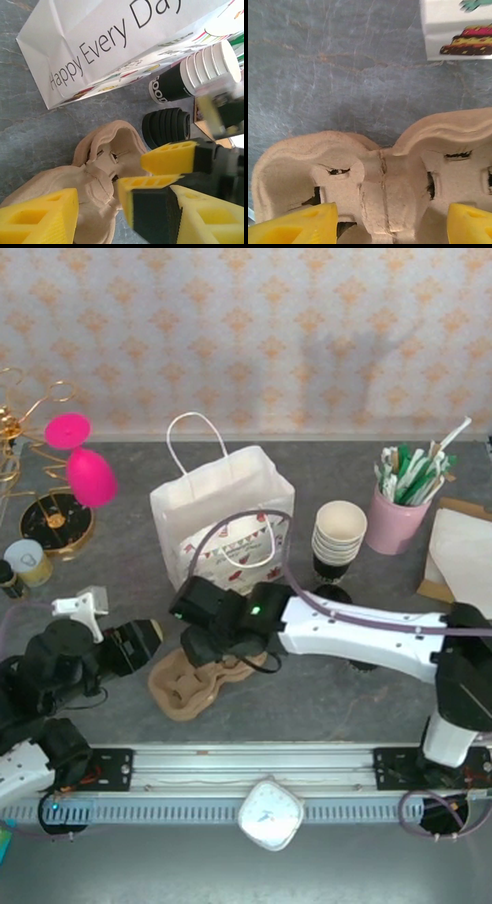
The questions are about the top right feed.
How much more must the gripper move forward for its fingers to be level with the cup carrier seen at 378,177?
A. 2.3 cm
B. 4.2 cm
B
